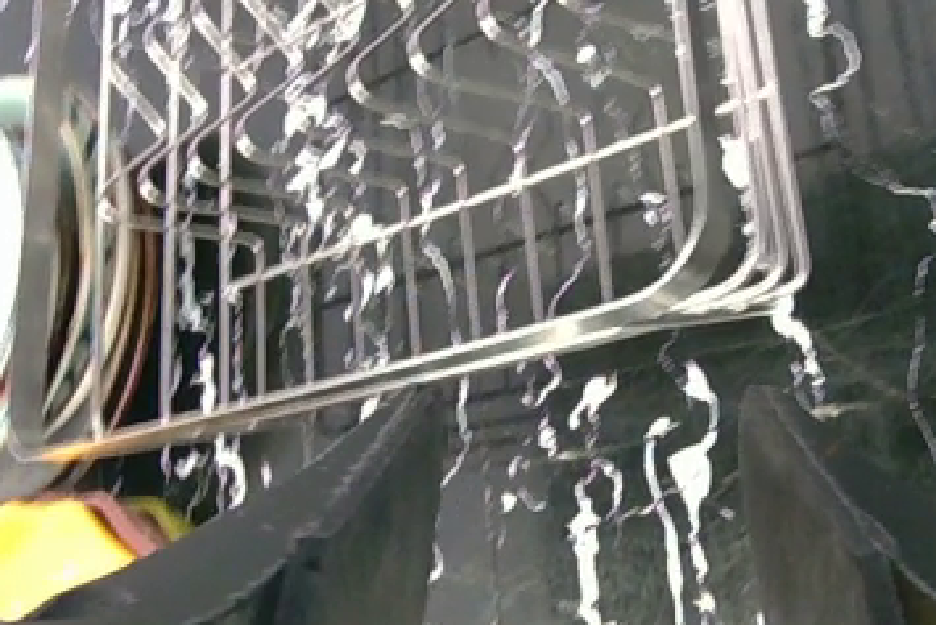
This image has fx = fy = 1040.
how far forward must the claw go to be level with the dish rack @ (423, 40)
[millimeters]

295 mm

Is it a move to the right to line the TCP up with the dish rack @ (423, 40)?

no

